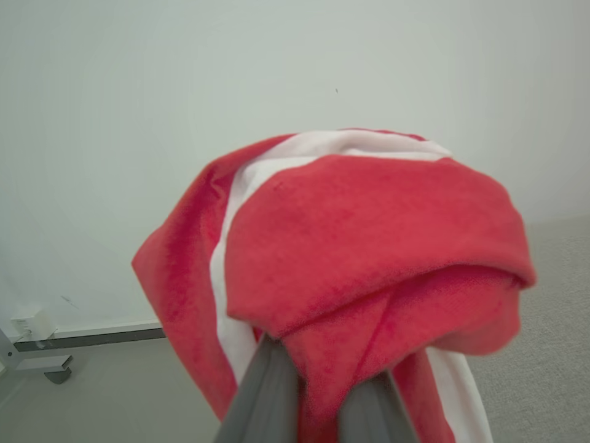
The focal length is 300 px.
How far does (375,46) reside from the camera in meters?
0.599

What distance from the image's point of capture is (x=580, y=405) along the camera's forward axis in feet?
0.623

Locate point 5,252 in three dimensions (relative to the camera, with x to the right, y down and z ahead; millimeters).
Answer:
(-830, 89, 891)

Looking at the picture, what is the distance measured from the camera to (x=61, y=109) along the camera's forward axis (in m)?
0.717

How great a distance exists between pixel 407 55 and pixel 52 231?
975 millimetres

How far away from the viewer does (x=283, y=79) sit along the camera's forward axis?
643mm

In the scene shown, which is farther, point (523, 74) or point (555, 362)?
point (523, 74)

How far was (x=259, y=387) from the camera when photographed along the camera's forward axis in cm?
5.8

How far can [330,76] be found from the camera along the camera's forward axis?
629 millimetres

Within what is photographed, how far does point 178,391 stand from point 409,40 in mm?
951

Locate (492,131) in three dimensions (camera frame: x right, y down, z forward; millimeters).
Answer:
(429, -197, 626)

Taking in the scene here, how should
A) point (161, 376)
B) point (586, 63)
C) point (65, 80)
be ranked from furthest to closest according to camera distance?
point (161, 376)
point (65, 80)
point (586, 63)

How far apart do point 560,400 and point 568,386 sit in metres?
0.016

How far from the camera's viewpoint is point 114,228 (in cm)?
82.2

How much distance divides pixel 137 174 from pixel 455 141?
0.740m

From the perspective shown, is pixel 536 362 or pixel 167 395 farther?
pixel 167 395

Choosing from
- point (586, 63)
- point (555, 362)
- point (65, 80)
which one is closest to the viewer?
point (555, 362)

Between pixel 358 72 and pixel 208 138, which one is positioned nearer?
pixel 358 72

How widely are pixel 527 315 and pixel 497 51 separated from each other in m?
0.549

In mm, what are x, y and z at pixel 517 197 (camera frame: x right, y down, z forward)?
(531, -61, 669)

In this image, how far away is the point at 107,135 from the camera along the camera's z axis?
730 mm

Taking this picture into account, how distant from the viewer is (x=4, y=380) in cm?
83.5

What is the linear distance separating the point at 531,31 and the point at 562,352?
0.624m
